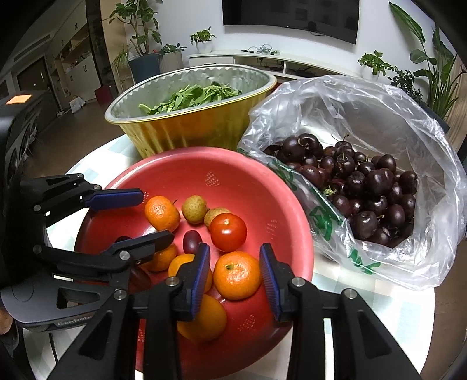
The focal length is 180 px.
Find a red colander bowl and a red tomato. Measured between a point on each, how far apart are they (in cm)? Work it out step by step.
Red colander bowl: pixel (280, 187), depth ≈ 13.9 cm
Red tomato: pixel (228, 232), depth ≈ 14.3 cm
Difference across the image ≈ 5.4 cm
Depth difference = 14.3 − 13.9 = 0.4 cm
Straight-line distance = √(difference across the image² + depth difference²) = √(5.4² + 0.4²) = 5.4 cm
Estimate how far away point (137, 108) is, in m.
0.249
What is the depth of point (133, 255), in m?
0.105
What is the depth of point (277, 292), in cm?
6.9
